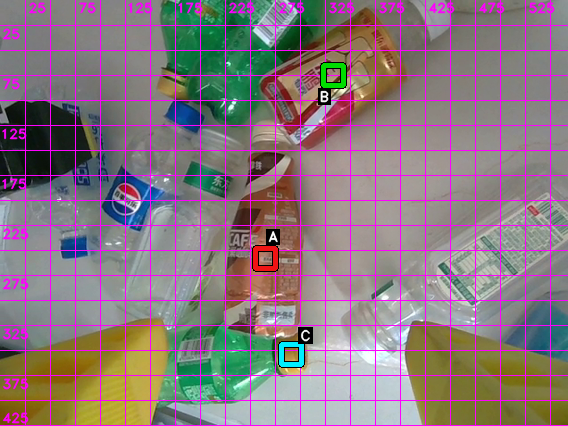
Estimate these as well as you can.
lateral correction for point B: Right.
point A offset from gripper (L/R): 1.4cm left.
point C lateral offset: 0.4cm right.
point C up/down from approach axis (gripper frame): 13.5cm down.
